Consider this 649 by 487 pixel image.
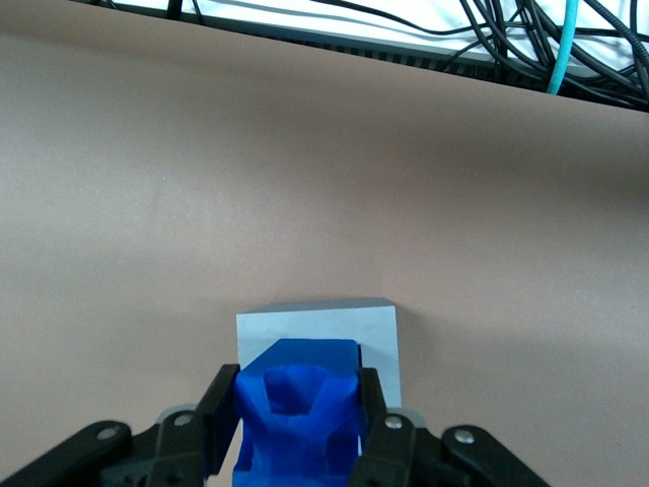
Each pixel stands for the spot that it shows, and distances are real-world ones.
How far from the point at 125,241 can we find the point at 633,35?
413mm

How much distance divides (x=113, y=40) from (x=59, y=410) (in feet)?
0.989

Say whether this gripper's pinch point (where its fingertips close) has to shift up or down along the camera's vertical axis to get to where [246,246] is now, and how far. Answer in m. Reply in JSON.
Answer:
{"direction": "up", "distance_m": 0.052}

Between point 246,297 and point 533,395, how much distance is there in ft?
0.736

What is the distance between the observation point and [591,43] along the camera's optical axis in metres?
0.302

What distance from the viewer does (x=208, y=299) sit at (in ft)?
0.992

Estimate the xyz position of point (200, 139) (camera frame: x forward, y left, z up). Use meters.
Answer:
(0.309, 0.102, 0.083)

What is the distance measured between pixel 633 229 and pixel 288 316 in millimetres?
260

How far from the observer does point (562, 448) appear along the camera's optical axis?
27.9cm

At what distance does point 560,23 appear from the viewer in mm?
298

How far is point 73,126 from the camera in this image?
1.040 feet

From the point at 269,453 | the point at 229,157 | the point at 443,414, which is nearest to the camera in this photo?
the point at 269,453

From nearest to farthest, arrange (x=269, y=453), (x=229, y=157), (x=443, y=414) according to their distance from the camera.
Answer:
1. (x=269, y=453)
2. (x=443, y=414)
3. (x=229, y=157)

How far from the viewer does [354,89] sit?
0.995 ft

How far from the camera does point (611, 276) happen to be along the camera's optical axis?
284 mm

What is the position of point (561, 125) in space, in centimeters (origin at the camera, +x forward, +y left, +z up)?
(29.2, -17.5, 9.0)

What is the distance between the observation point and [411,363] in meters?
0.290

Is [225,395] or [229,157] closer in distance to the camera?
[225,395]

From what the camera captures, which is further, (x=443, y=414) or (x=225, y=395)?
(x=443, y=414)

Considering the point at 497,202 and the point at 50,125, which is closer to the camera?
the point at 497,202

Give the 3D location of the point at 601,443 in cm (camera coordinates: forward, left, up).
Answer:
(27.8, -19.6, -14.3)

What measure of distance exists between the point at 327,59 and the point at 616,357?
1.018 feet

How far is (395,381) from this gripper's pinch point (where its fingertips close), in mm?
78

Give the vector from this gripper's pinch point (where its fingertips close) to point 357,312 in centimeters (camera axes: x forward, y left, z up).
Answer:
(6.3, -2.6, 1.5)

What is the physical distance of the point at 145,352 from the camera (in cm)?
30.3

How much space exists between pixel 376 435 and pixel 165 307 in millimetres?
248

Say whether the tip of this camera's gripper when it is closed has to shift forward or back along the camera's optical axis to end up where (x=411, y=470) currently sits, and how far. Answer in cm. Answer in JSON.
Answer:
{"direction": "back", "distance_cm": 7.1}
